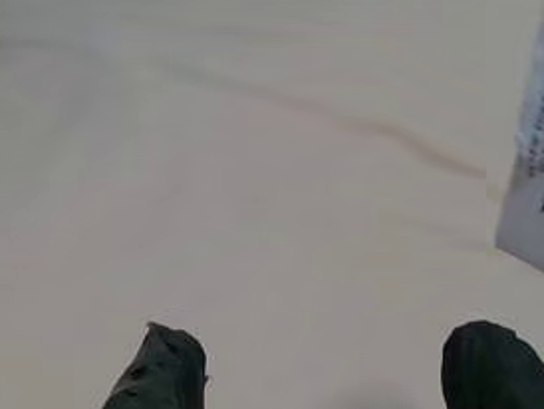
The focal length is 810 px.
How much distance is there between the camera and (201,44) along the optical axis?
3.159 feet

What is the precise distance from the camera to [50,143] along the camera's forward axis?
0.826m

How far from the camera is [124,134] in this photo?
834mm

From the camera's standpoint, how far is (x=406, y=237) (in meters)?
0.690

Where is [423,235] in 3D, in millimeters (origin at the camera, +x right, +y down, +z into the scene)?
(127, 27, 691)

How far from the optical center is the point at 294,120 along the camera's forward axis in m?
0.847

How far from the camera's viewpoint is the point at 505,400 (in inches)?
3.33

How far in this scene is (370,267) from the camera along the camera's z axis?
658 mm

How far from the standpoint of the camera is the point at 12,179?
78.5cm

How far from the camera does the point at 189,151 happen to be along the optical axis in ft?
2.665
